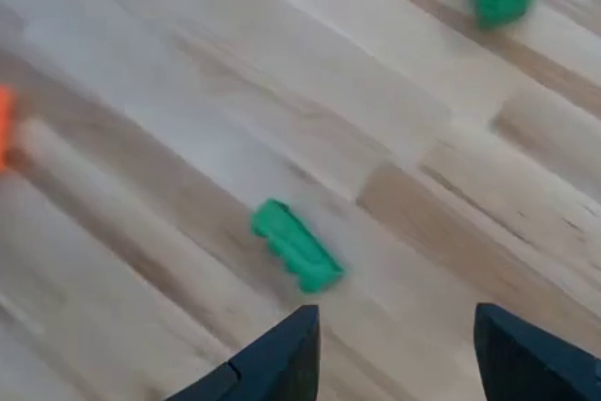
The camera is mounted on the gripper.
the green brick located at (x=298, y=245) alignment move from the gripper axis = left 2.0 inches and down 1.7 inches
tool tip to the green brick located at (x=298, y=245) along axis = 6.6 inches
